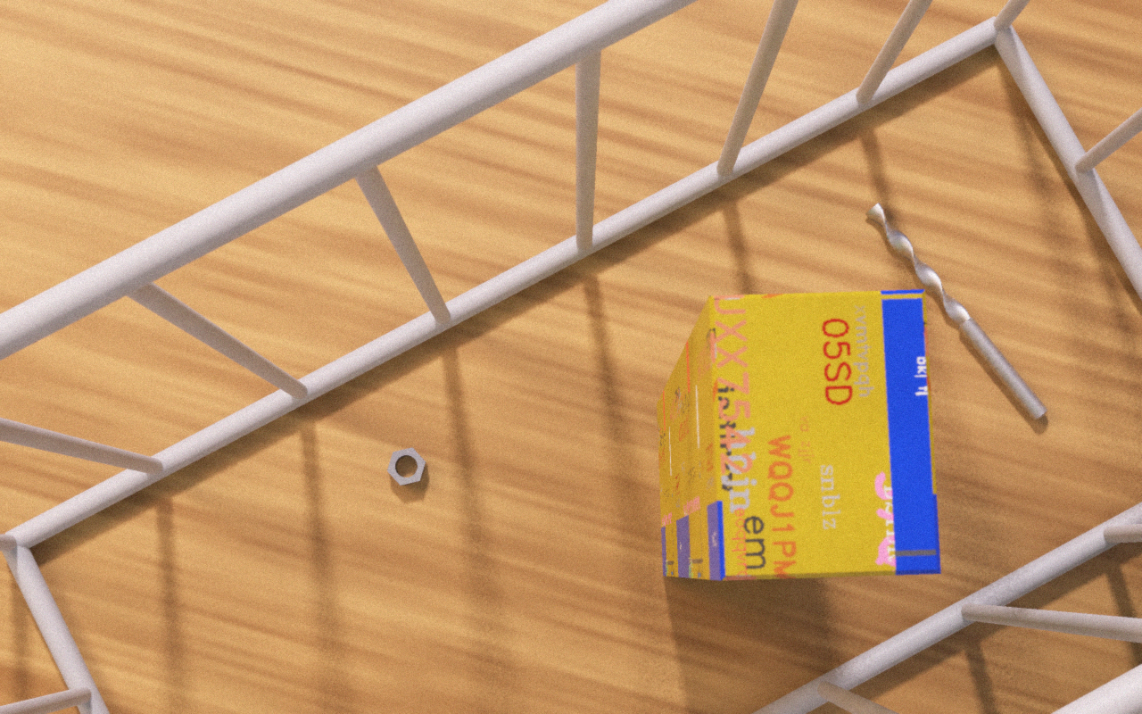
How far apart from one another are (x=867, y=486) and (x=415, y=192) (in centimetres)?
24.0

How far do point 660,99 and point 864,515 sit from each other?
0.24 meters

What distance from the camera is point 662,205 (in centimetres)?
49.3

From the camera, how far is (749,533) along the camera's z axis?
0.29m

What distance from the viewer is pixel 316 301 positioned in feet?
1.63

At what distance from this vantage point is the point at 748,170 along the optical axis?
0.50m

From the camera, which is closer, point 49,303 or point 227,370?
point 49,303

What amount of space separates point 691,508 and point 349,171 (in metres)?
0.11

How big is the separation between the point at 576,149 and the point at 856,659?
180mm

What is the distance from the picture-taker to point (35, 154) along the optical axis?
1.651 ft

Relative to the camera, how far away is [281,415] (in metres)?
0.49

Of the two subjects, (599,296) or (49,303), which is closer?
(49,303)

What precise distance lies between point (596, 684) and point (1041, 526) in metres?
0.13

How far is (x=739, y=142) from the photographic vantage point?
45.4cm

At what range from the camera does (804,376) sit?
29.5 centimetres

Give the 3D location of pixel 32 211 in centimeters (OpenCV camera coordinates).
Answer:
(-15.5, -4.2, 50.1)

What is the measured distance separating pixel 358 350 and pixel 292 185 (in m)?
0.20

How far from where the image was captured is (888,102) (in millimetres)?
504

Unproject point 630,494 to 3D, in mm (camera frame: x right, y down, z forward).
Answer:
(17, 39, 491)

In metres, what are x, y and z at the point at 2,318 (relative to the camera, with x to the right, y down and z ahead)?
(-0.096, -0.007, 0.292)

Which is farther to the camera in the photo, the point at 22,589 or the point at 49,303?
the point at 22,589
